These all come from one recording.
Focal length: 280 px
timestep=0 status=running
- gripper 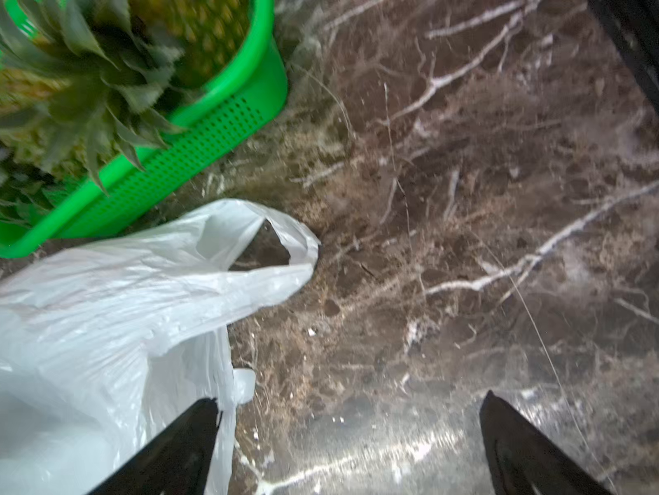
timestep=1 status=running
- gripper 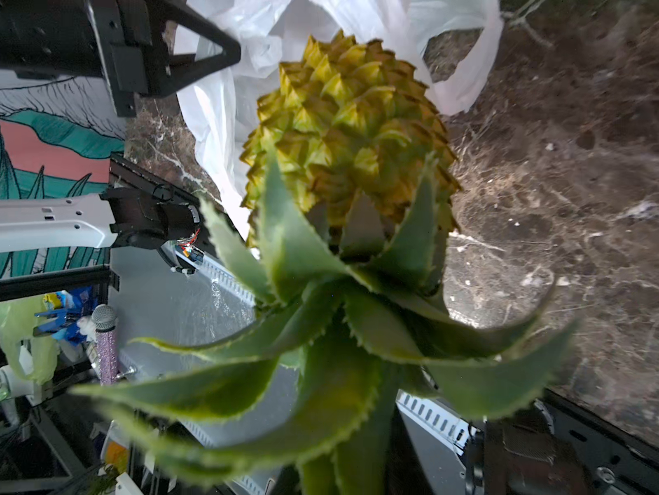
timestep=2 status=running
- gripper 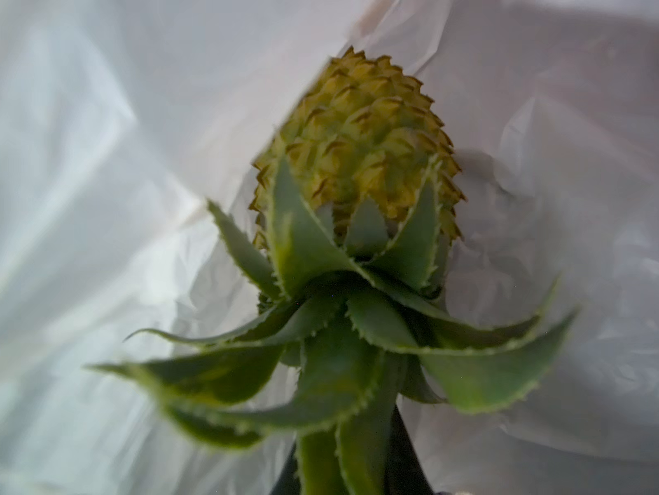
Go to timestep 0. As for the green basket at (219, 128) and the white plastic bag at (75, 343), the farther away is the green basket.
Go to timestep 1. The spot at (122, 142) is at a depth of 705 mm.
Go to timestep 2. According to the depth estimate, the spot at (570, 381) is 126 mm from the camera.
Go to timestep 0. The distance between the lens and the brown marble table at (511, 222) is 218 mm.
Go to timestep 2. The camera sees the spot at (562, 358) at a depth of 131 mm.
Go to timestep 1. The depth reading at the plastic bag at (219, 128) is 289 mm.
